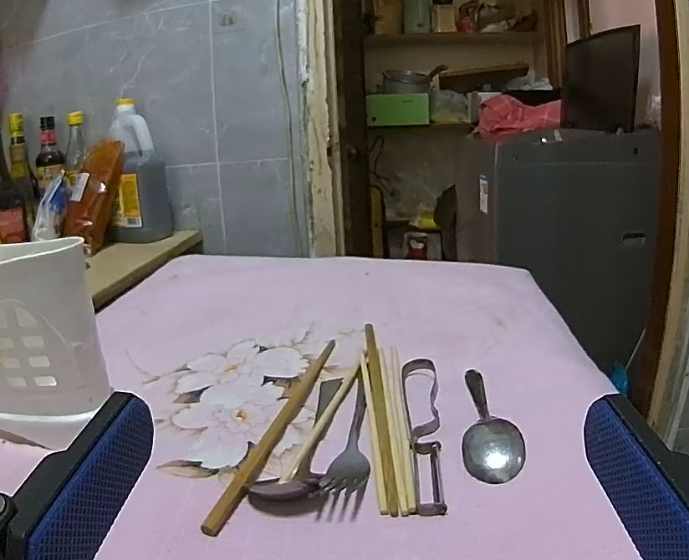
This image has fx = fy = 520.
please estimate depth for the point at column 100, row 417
4 inches, roughly.
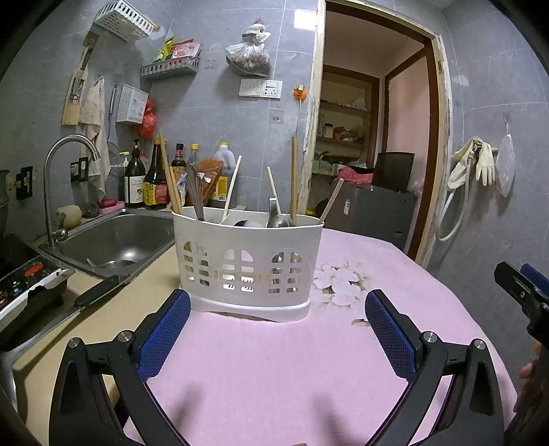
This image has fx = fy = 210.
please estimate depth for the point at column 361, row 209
48 inches, roughly.
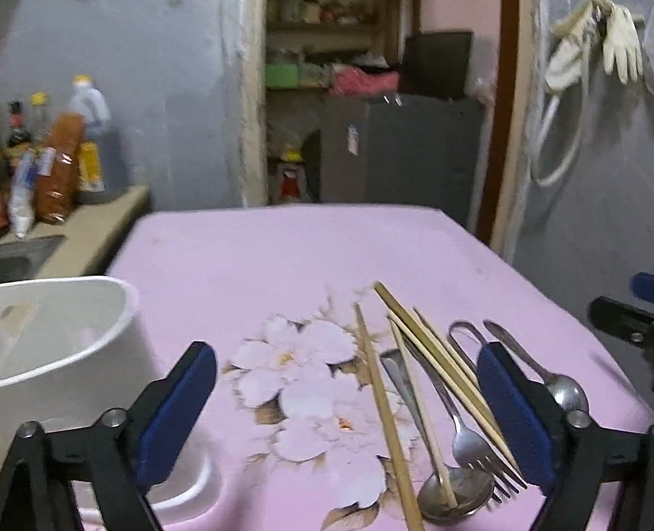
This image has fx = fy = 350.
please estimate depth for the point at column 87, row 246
16 inches, roughly.
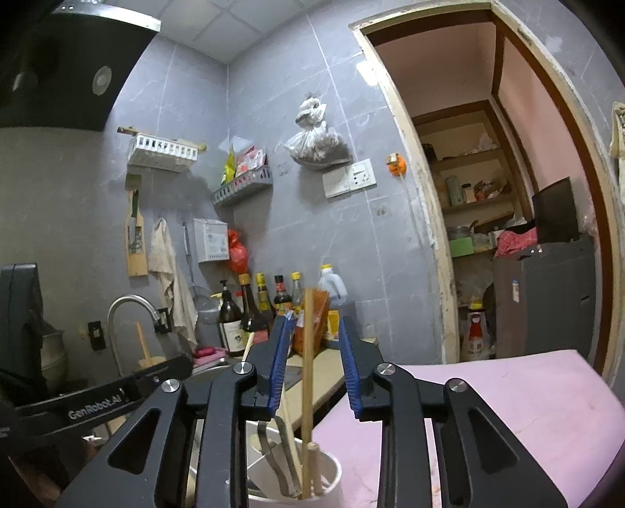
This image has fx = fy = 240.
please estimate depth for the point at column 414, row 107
64 inches, roughly.
